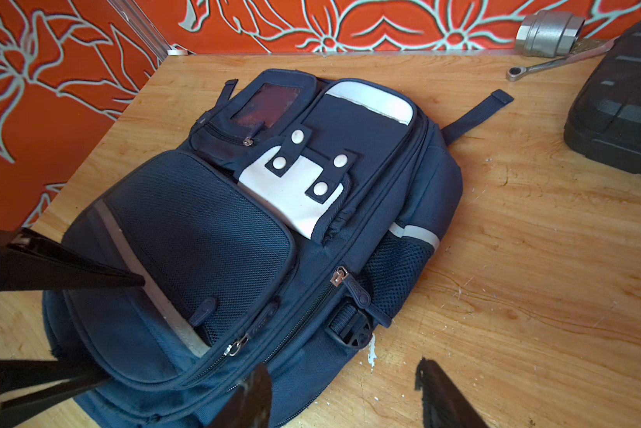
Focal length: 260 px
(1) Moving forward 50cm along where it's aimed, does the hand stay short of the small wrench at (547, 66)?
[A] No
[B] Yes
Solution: [A]
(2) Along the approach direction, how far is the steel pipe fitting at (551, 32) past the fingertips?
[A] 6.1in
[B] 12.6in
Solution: [B]
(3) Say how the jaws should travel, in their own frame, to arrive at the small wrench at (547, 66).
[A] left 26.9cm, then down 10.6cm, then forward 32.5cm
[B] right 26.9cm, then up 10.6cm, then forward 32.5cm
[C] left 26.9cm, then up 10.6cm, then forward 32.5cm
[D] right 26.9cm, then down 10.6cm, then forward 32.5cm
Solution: [B]
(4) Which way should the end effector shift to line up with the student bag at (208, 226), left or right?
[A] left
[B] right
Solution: [A]
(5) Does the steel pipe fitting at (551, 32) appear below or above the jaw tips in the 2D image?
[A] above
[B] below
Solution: [A]
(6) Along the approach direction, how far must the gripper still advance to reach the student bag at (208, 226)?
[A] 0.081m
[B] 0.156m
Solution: [B]
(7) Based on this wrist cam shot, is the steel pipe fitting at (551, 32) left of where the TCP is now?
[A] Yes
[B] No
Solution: [B]
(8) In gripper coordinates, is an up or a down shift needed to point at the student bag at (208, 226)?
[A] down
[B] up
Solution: [A]
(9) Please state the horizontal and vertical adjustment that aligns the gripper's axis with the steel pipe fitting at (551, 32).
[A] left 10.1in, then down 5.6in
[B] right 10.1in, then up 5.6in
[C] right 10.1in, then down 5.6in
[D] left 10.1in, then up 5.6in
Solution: [B]
